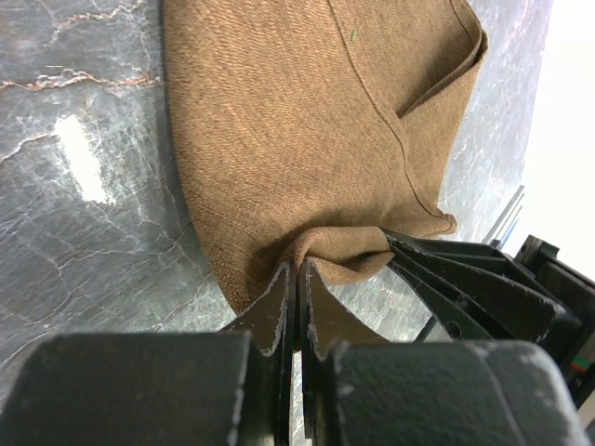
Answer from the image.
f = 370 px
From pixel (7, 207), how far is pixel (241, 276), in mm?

80

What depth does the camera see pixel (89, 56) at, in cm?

9.9

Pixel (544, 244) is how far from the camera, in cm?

21.1

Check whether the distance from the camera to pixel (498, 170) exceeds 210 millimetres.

yes

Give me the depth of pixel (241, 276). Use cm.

14.9

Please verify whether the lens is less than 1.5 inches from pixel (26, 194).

no

